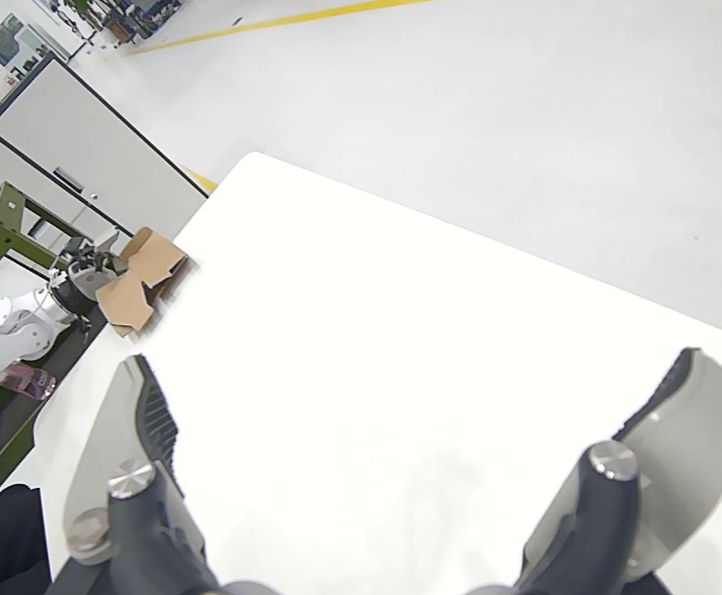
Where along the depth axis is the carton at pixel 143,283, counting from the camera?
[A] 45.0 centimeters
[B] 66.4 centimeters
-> [B] 66.4 centimeters
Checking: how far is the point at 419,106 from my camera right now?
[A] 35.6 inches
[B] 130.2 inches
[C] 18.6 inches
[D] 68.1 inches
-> [D] 68.1 inches
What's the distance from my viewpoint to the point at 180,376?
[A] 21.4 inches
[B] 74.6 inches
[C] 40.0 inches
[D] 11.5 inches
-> [A] 21.4 inches
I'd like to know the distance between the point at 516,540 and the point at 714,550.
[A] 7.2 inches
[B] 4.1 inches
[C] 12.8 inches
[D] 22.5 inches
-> [B] 4.1 inches
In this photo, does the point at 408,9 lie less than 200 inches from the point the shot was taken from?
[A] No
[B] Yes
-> [B] Yes
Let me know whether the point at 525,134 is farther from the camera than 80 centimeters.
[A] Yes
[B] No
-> [A] Yes
